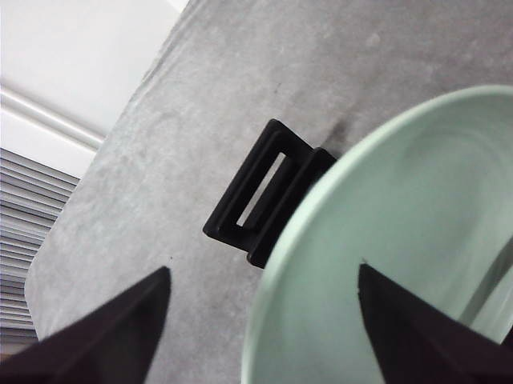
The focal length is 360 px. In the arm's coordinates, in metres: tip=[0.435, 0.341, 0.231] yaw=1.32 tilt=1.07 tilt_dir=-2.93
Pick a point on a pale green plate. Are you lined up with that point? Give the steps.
Pale green plate: at (415, 203)
Going straight down, the gripper lands at: (296, 290)
Offset right in the image ≈ 0.039 m
Offset up in the image ≈ 0.040 m
Image right, in the arm's axes = (cos(yaw), sin(yaw)) = (cos(1.32), sin(1.32)) = (0.248, 0.969)
Image up, in the arm's axes = (-sin(yaw), cos(yaw)) = (-0.969, 0.248)
Move = offset right × image right + offset up × image up = 0.039 × (0.248, 0.969) + 0.040 × (-0.969, 0.248) = (-0.029, 0.048) m
New position = tip + move = (0.435, 0.341) + (-0.029, 0.048) = (0.406, 0.389) m
Length of the move = √((-0.029)² + 0.048²) = 0.056 m
Lined up (within 0.02 m)? 0.056 ≥ 0.02, so no
